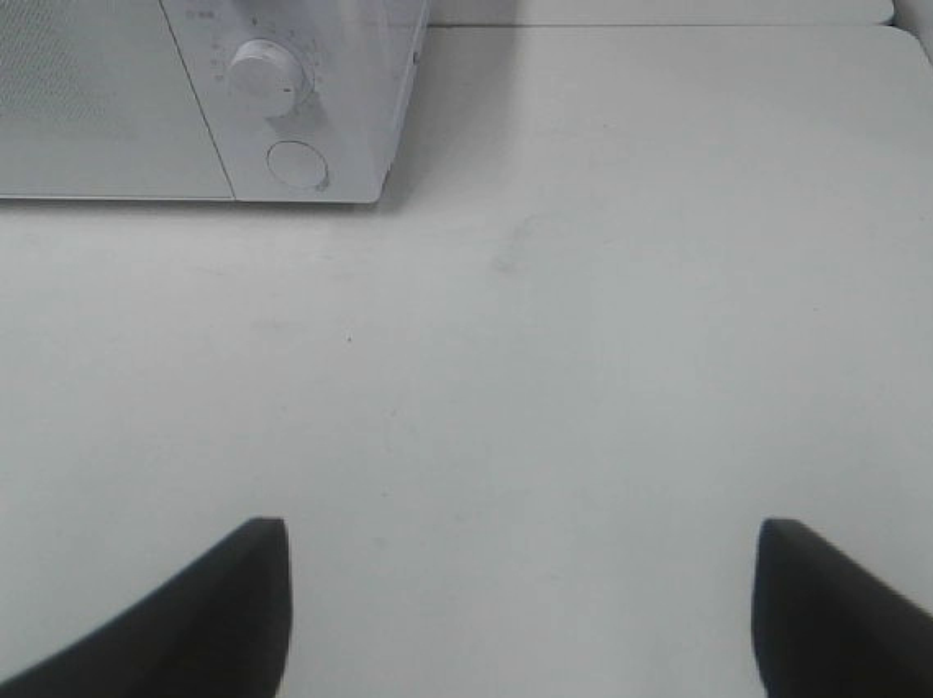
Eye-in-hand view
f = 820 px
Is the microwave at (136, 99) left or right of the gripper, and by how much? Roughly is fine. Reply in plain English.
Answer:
21 cm to the left, approximately.
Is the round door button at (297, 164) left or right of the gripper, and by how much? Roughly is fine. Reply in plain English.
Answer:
13 cm to the left, approximately.
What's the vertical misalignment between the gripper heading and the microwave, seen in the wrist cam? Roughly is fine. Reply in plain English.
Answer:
Estimate: 4 cm up.
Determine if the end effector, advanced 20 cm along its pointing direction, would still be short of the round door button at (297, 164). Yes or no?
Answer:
Yes.
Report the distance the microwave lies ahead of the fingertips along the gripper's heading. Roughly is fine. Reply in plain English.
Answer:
39 cm or so.
